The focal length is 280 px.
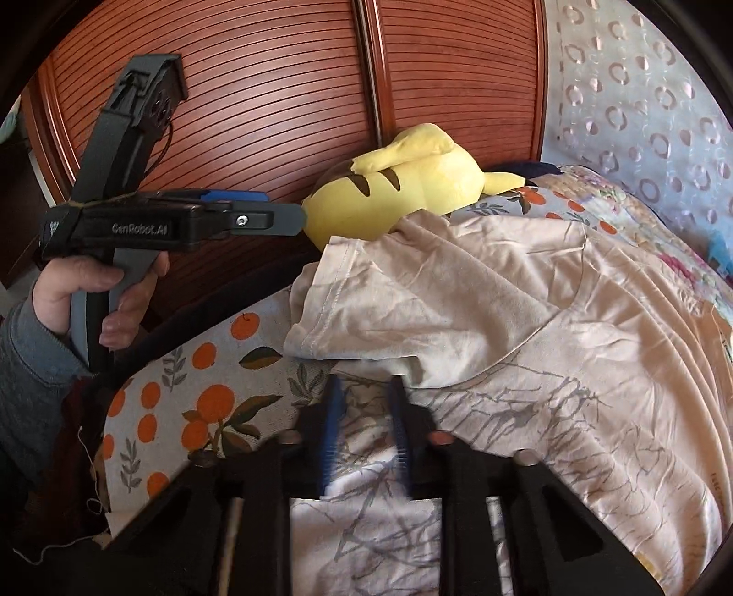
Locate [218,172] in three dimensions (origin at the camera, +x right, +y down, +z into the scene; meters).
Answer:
(-0.296, -0.286, 0.471)

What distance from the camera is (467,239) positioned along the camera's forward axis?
0.206 metres

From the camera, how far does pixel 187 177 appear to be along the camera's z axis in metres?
0.441

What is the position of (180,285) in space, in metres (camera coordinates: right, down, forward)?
(-0.439, -0.065, 0.576)

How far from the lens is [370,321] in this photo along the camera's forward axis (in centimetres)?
16.3

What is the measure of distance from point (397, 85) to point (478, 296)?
62.8cm

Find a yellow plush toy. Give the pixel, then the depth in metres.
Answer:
[412, 193], 0.491 metres

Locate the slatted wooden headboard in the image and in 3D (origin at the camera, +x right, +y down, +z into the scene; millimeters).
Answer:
(275, 92), at (-174, -436, 416)

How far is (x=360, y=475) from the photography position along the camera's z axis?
0.114 m

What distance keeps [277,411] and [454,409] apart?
9.5 cm

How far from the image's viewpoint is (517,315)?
0.148 metres

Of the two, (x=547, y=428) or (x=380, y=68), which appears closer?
(x=547, y=428)

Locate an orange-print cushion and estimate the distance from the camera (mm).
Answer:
(183, 404), 157 mm

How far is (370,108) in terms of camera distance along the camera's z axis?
53.2 cm

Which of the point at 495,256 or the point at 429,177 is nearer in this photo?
the point at 495,256

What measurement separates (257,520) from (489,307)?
15.5cm

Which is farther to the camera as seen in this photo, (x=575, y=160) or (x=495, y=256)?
(x=575, y=160)

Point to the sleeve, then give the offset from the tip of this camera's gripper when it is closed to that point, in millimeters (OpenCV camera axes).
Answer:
[330,298], offset (-21, -45, 41)

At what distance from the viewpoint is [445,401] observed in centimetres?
13.3

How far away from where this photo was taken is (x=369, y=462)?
117mm

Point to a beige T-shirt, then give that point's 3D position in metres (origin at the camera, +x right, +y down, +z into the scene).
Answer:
(504, 312), at (0.082, 0.000, 0.151)

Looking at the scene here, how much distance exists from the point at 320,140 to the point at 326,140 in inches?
0.62
